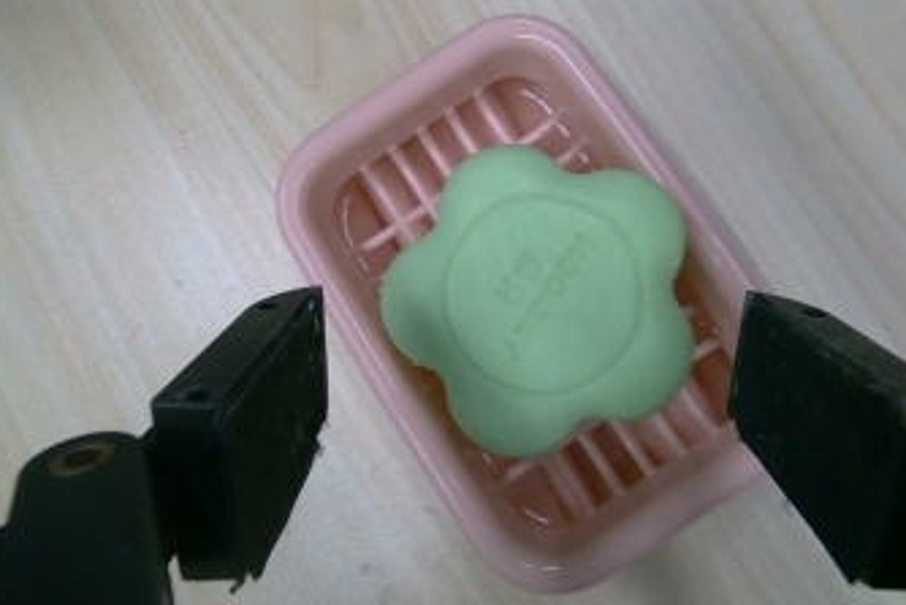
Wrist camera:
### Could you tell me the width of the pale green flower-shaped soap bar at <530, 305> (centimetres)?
Approximately 5.8 cm.

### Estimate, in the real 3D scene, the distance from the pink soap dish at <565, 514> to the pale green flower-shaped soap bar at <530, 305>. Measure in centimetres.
Approximately 5.8 cm.

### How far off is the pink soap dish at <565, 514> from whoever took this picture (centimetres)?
Approximately 14.0 cm.

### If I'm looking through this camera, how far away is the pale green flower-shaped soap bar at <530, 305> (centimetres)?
Approximately 11.5 cm.

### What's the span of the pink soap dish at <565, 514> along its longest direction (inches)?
Approximately 4.8 in.

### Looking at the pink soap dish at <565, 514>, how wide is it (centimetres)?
Approximately 8.4 cm.

